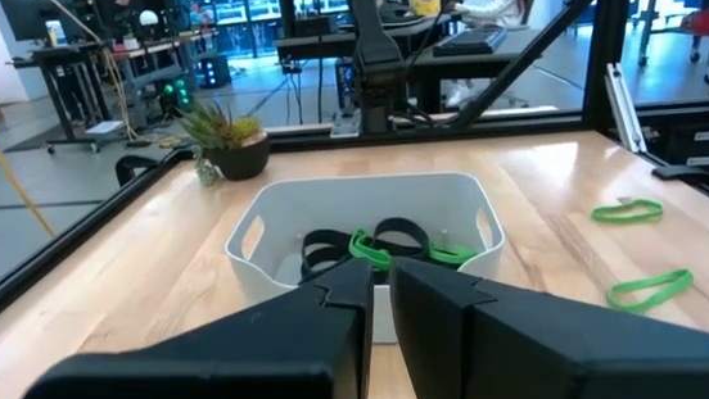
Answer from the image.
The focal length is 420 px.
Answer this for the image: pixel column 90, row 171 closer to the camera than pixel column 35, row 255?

no

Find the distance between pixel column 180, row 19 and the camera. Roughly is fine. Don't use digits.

four hundred thirty-one centimetres

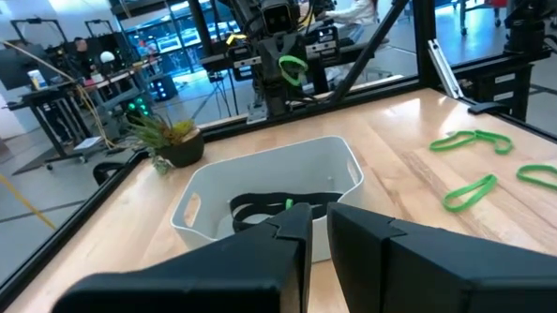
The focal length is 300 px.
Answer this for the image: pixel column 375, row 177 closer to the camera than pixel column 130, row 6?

yes

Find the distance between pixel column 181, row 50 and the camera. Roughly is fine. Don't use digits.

four hundred fifty-two centimetres

